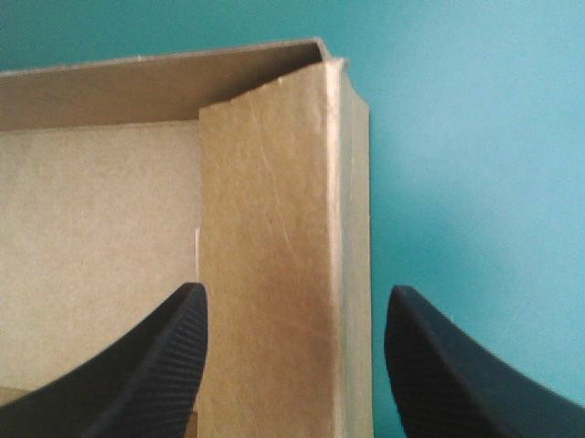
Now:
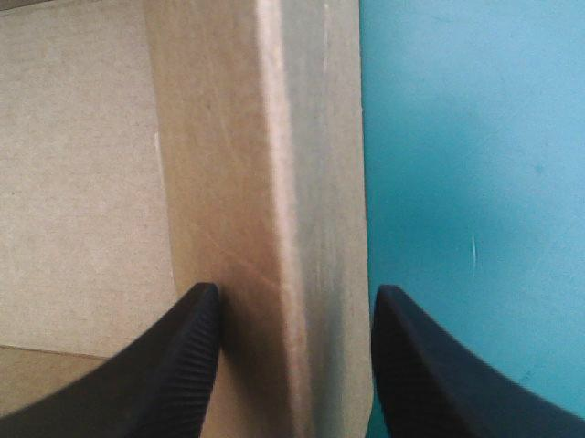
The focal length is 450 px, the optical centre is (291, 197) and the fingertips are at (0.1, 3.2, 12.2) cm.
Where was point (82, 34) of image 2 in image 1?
[160, 148]
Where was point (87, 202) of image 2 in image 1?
[145, 273]
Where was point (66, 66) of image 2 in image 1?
[143, 169]
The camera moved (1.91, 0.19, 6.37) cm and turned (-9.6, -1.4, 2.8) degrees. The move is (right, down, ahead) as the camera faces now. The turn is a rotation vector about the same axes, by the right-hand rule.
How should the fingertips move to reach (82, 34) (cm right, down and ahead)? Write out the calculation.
Same point in image 1: (160, 148)
Lens distortion: small
Corrected for the turn = (160, 148) rotated by (9.6, 1.4, -2.8) degrees = (164, 77)
Disparity in x = 164 − 82 = 82 px
Pixels from centre = 164 − 291 = -127 px
Depth = (focal length × move right − pixels from centre × move ahead) ÷ disparity = (450 × 1.91 − (-127) × 6.37) ÷ 82 = (859.5 − (-808.99)) ÷ 82 = 1668.49 ÷ 82 = 20.3 cm
Right of the camera ≈ -9.3 cm
Down from the camera ≈ -7.3 cm
From the fingertips = (right, down, depth) − fingertips = (-9.3, -7.3, 20.3) − (0.1, 3.2, 12.2) = (-9.4, -10.5, 8.1) cm
Is that point where the fingertips would close? no
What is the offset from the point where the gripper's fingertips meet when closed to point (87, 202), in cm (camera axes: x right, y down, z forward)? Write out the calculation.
Same point in image 1: (145, 273)
Lens distortion: small
Corrected for the turn = (145, 273) rotated by (9.6, 1.4, -2.8) degrees = (161, 203)
Disparity in x = 161 − 87 = 74 px
Pixels from centre = 161 − 291 = -130 px
Depth = (focal length × move right − pixels from centre × move ahead) ÷ disparity = (450 × 1.91 − (-130) × 6.37) ÷ 74 = (859.5 − (-828.1)) ÷ 74 = 1687.6 ÷ 74 = 22.8 cm
Right of the camera = (x − centre x) × depth ÷ focal length = (87 − 291) × 22.8 ÷ 450 = -10.3 cm
Down from the camera = (y − centre y) × depth ÷ focal length = (202 − 197) × 22.8 ÷ 450 = 0.3 cm
From the fingertips = (right, down, depth) − fingertips = (-10.3, 0.3, 22.8) − (0.1, 3.2, 12.2) = (-10.4, -2.9, 10.6) cm
Is that point where the fingertips would close? no
